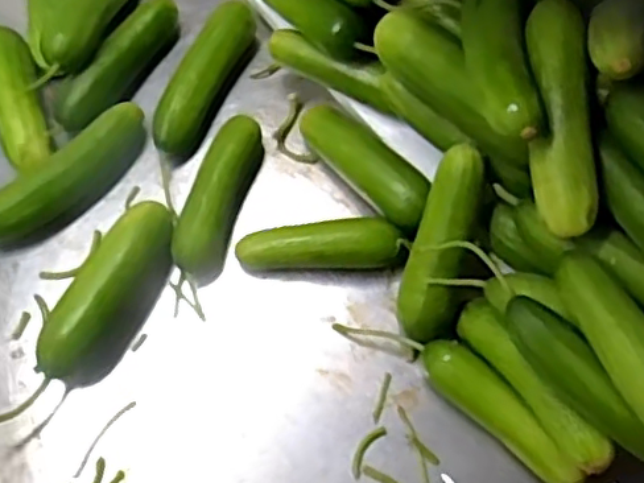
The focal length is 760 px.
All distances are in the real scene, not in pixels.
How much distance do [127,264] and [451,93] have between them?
0.218 m

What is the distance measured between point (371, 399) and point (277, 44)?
245mm

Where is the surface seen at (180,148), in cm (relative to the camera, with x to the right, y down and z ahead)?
(-9.8, -6.4, 52.5)

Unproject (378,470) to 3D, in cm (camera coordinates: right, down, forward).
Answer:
(3.3, 13.6, 45.1)

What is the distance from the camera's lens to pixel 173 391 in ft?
1.549

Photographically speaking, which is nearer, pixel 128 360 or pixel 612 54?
pixel 612 54

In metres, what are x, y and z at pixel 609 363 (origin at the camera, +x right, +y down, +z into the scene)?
(0.139, 0.059, 0.368)

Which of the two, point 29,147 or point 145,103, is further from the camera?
point 145,103

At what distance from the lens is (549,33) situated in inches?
15.69

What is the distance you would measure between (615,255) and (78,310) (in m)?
0.305

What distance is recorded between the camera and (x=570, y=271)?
38.5 cm

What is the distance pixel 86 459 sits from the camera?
0.454 meters

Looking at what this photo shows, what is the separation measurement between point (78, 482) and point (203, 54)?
28.8 cm

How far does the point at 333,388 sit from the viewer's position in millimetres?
469

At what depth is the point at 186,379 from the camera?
0.475 m

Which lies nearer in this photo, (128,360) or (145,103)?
(128,360)

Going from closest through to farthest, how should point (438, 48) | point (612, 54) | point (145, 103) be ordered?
point (612, 54) < point (438, 48) < point (145, 103)

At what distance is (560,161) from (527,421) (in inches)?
5.78

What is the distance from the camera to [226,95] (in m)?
0.555

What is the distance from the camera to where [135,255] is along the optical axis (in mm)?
468

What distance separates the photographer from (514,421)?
43.1 centimetres

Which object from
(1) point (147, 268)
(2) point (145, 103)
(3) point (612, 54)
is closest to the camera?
(3) point (612, 54)

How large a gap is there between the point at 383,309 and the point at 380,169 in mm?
89
